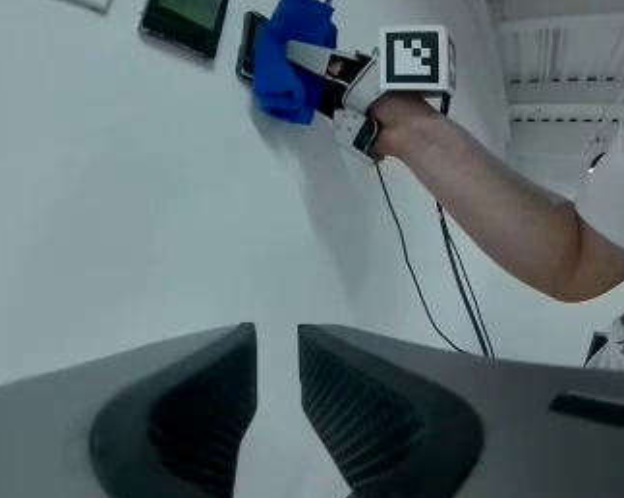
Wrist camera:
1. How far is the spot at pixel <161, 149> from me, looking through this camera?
9.8 in
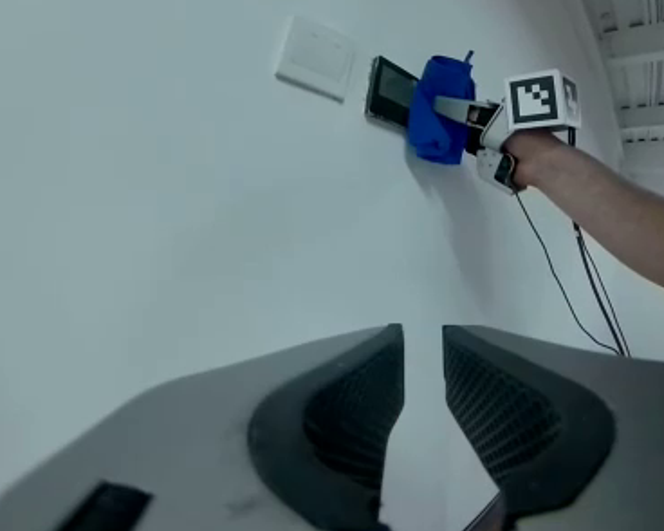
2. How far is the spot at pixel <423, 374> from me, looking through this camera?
18.2 in
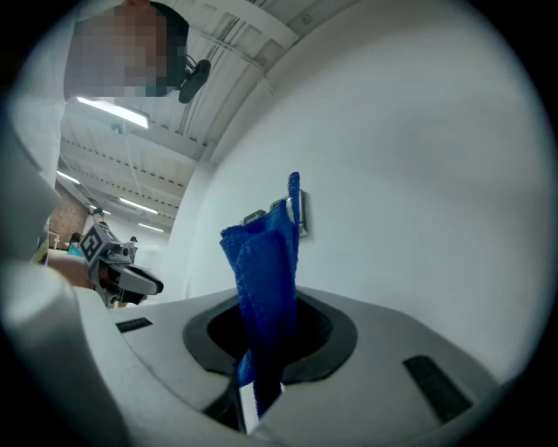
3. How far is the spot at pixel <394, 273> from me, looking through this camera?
3.9 in
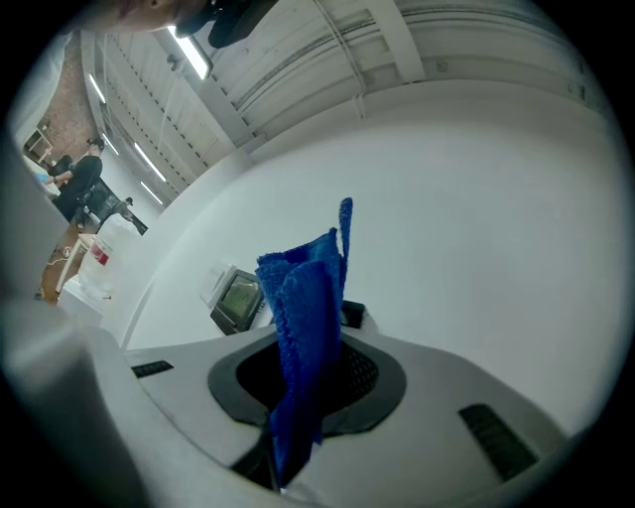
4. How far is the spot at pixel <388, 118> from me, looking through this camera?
19.7 in
